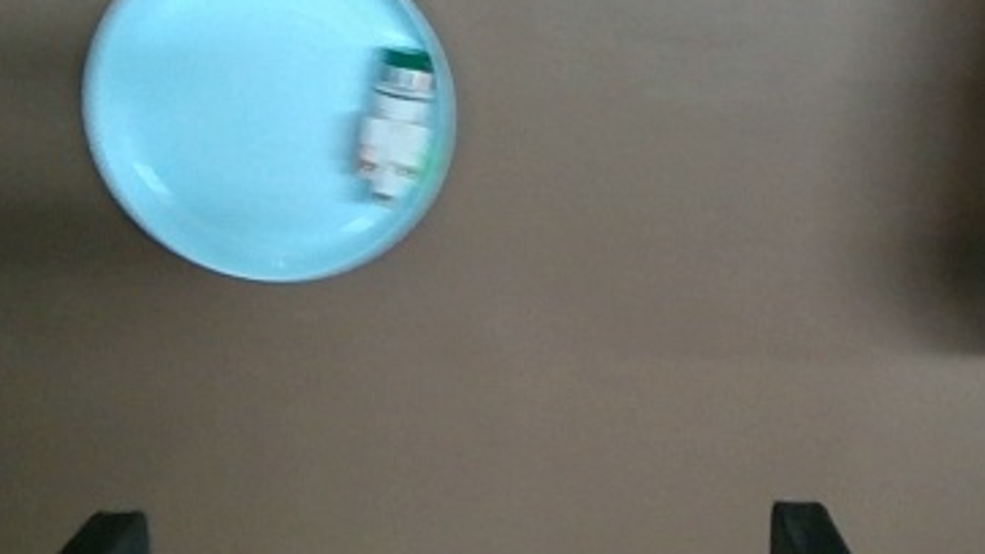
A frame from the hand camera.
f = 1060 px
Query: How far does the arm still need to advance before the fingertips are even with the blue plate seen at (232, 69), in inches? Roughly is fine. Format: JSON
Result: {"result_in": 16}
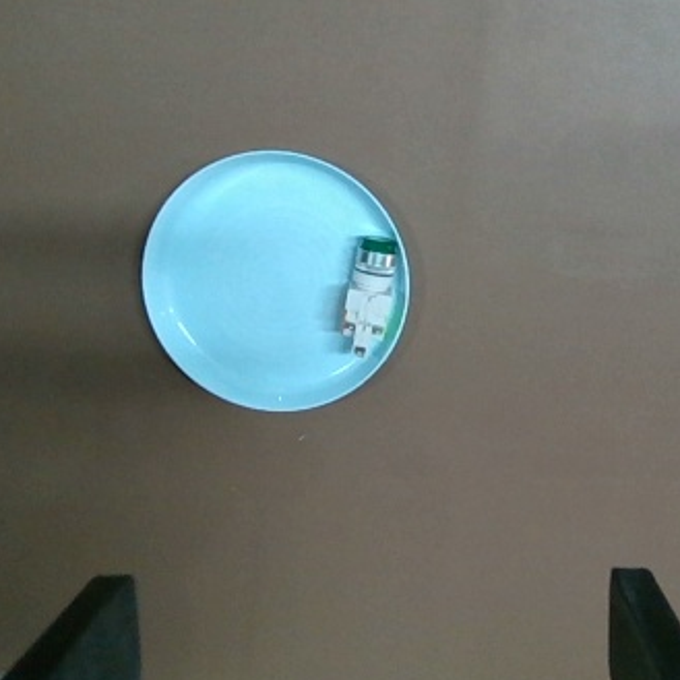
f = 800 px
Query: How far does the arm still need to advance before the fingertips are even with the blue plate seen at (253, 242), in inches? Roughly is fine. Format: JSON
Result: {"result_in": 16}
